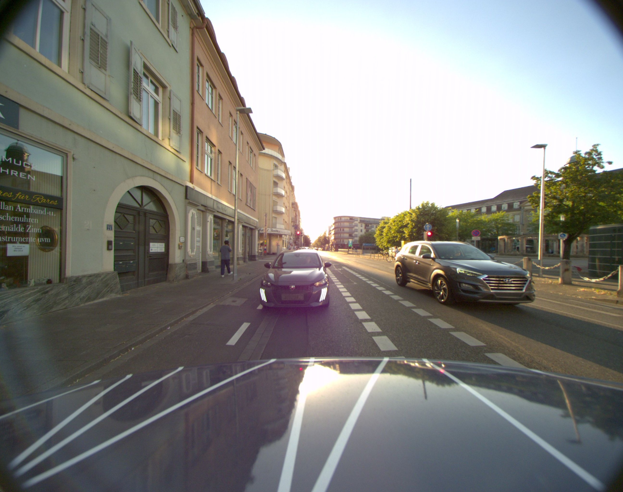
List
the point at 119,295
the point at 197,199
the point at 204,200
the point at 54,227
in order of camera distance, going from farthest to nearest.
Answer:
1. the point at 204,200
2. the point at 197,199
3. the point at 119,295
4. the point at 54,227

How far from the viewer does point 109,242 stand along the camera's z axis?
5.69 metres

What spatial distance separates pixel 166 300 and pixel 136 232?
245 cm

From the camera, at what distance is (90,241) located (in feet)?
17.0

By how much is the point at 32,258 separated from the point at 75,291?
96 centimetres

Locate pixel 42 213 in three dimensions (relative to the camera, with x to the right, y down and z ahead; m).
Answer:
(-5.24, -0.68, 4.24)

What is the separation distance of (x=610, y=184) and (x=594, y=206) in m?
1.34

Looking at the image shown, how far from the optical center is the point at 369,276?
461 inches

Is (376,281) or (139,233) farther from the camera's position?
(376,281)

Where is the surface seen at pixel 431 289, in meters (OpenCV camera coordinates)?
(3.21, 1.12, 5.89)

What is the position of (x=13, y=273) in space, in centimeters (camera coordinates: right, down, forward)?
(-650, 54, 476)

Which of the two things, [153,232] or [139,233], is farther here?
[153,232]

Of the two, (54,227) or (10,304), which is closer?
(10,304)

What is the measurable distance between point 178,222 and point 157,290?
8.89 feet

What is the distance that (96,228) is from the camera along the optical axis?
530cm

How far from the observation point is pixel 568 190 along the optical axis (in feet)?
44.3

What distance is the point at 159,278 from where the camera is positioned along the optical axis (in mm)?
7889

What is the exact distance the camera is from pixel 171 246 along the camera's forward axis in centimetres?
829

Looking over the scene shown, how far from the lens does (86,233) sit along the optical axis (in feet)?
16.7

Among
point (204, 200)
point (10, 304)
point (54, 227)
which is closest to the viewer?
point (10, 304)

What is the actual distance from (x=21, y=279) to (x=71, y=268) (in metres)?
1.30

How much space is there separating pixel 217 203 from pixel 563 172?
866 inches

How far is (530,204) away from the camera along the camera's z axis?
1629cm
